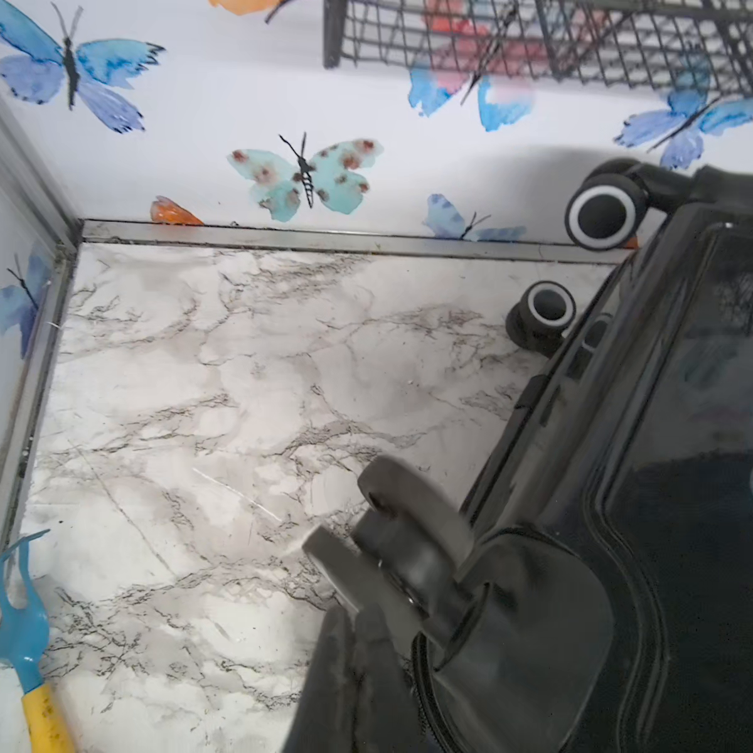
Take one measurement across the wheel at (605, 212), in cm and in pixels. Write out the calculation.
Real size ≈ 5.0 cm
Edge pixels: (574, 195), (635, 229)
Size in the image = √((635 − 574)² + (229 − 195)²) = 70 px
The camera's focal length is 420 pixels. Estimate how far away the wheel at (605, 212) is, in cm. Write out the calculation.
Distance from the camera = focal length × real size / size in the image = 420 × 5.0 / 70 = 30.0 cm
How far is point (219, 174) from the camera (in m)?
0.413
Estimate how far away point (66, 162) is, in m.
0.402
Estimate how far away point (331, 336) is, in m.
0.440
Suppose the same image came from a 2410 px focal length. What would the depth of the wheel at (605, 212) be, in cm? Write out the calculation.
Distance from the camera = focal length × real size / size in the image = 2410 × 5.0 / 70 = 172.1 cm
